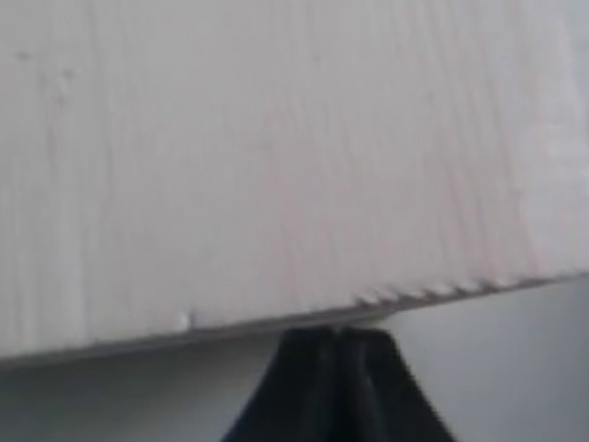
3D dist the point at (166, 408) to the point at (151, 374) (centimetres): 0.7
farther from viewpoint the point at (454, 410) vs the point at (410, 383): point at (454, 410)
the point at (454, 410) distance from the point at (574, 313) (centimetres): 3.4
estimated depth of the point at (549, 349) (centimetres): 19.7
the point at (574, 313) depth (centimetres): 20.0
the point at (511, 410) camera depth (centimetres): 19.3
